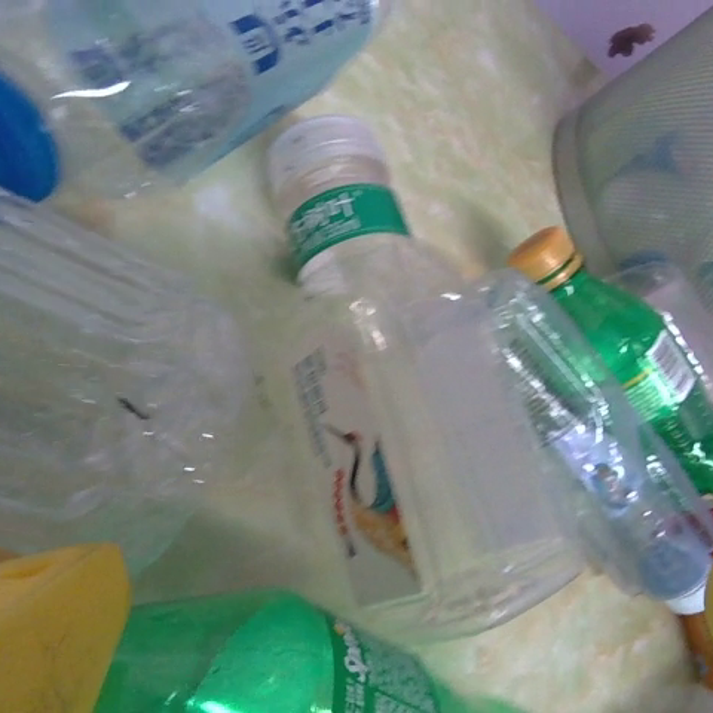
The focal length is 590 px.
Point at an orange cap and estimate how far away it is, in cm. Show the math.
Location: (548, 259)
Edges: (530, 238), (562, 281)
Apparent span = √((562 - 530)² + (281 - 238)²) = 54 px
Real span ≈ 2.4 cm
Distance from the camera = focal length · real span / apparent span = 590 · 2.4 / 54 = 26.2 cm
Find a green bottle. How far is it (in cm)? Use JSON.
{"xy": [627, 333], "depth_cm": 26.0}
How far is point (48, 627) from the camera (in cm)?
7.2
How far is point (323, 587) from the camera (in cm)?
17.7
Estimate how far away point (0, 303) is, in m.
0.087
